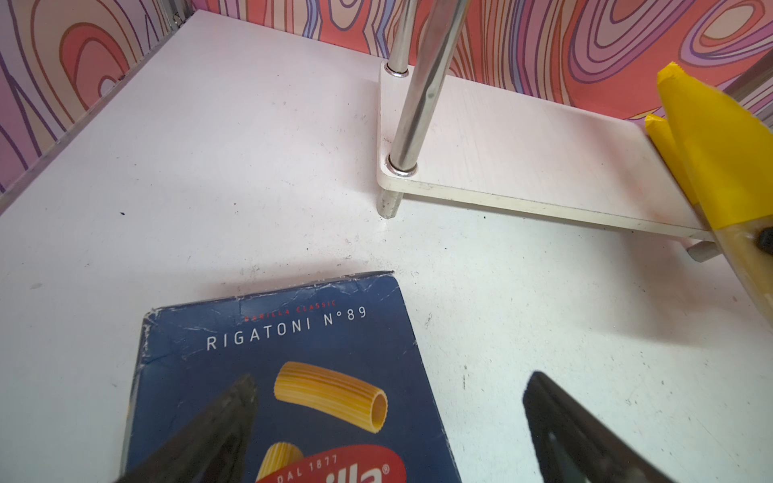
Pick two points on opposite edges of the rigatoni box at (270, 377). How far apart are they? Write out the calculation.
Physical size ≈ 14.5 cm
Opposite edges: (134, 377), (426, 377)
Size in pixels = 426 − 134 = 292 px
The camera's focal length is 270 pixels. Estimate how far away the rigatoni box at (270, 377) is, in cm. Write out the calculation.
Distance from the camera = focal length × physical size ÷ size in pixels = 270 × 14.5 ÷ 292 = 13.4 cm
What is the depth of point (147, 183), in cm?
25.6
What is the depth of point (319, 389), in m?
0.144
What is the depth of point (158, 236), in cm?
23.2
